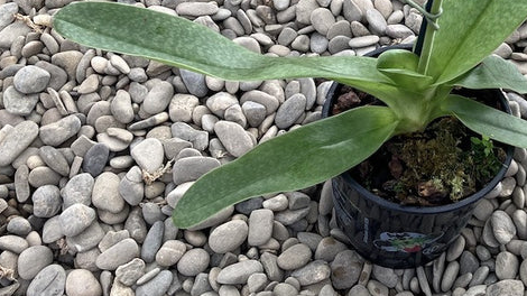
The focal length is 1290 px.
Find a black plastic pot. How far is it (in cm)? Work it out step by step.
Location: (403, 222)
Edges: (340, 229), (504, 175)
Span in the image = sqrt((504 - 340)^2 + (229 - 175)^2) = 173 px
Actual span ≈ 8.8 cm
Depth = focal length * actual span / span in the image = 1290 * 8.8 / 173 = 65.6 cm
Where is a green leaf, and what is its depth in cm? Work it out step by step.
Location: (205, 48)
Edges: (54, 18), (397, 92)
Span in the image = sqrt((397 - 54)^2 + (92 - 18)^2) = 351 px
Actual span ≈ 16.4 cm
Depth = focal length * actual span / span in the image = 1290 * 16.4 / 351 = 60.3 cm
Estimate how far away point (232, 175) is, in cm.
61.4
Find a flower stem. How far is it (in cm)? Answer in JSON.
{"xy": [432, 15], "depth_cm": 58.9}
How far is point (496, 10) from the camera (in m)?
0.64
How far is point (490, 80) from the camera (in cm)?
66.0
